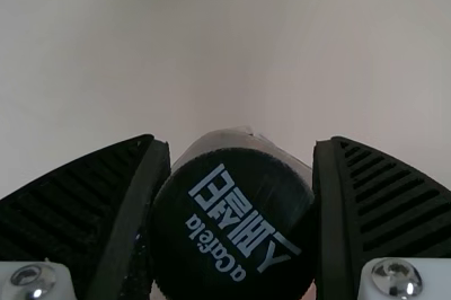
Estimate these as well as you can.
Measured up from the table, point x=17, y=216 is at 237mm.
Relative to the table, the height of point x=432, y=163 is 0mm.
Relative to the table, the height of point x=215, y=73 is 0mm.
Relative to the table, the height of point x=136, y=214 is 233mm.
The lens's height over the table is 328mm.
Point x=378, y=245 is 242mm above the table.
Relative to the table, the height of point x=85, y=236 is 239mm.
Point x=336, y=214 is 234mm above the table.
